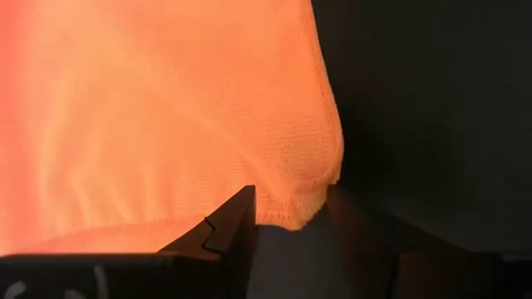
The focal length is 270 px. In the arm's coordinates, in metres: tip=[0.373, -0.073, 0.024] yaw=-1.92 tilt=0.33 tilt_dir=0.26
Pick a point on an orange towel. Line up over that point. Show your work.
Orange towel: at (169, 108)
Going straight down, the gripper lands at: (297, 189)
Gap right in the picture ≈ -0.069 m
Gap up in the picture ≈ 0.040 m
Picture right, in the arm's axes = (cos(yaw), sin(yaw)) = (cos(-1.92), sin(-1.92)) = (-0.342, -0.940)
Picture up, in the arm's axes = (-sin(yaw), cos(yaw)) = (0.940, -0.342)
Move = gap right × picture right + gap up × picture up = -0.069 × (-0.342, -0.940) + 0.040 × (0.940, -0.342) = (0.061, 0.051) m
Goal = tip + move = (0.373, -0.073) + (0.061, 0.051) = (0.434, -0.022) m
Distance to move = √(0.061² + 0.051²) = 0.080 m
Lined up before the move (within 0.02 m)? 0.080 ≥ 0.02, so no
